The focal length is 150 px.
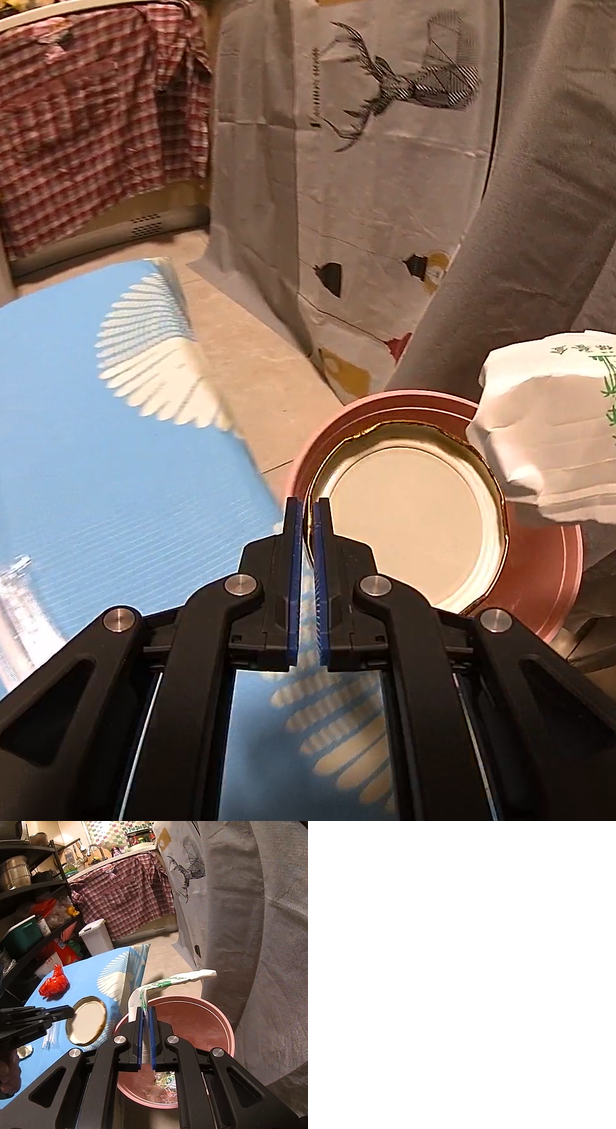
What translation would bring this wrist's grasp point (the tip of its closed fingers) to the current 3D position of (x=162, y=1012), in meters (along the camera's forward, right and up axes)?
(0.229, 0.029, -0.056)

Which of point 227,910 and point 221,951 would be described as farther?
point 221,951

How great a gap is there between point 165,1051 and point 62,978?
454 millimetres

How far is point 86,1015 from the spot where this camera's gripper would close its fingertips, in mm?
114

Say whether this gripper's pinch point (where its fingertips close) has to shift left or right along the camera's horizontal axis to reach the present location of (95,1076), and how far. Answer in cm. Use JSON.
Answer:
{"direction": "left", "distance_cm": 1.9}

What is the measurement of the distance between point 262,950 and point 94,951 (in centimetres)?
114.8

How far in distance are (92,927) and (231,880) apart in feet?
3.325

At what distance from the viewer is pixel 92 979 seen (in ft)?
1.421

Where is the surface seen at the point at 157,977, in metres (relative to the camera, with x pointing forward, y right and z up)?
(0.882, 0.018, -0.012)

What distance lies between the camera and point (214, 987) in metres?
0.325

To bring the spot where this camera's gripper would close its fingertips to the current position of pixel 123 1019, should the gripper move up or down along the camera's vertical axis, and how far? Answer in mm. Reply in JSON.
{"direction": "down", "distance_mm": 65}

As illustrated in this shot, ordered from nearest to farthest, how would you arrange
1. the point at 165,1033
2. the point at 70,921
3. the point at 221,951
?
1. the point at 165,1033
2. the point at 221,951
3. the point at 70,921

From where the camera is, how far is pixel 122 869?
0.919 m

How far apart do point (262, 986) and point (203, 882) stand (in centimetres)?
28.4

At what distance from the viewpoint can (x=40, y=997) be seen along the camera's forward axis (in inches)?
17.16

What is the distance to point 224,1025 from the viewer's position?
252 mm

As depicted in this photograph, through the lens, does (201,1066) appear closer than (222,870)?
Yes

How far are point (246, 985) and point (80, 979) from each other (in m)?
0.483

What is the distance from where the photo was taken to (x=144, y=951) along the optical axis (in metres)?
0.642

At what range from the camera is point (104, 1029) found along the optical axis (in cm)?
17.2

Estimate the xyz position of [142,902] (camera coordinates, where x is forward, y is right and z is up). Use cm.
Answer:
(109.4, -8.6, 59.8)

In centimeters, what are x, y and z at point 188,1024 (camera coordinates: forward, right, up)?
(36.2, 9.1, -13.1)

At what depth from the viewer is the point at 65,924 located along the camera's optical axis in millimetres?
884

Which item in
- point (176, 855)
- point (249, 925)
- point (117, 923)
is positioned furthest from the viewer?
point (117, 923)

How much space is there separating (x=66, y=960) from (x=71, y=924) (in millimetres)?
306

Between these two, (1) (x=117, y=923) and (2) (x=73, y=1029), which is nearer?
(2) (x=73, y=1029)

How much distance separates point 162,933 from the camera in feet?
4.412
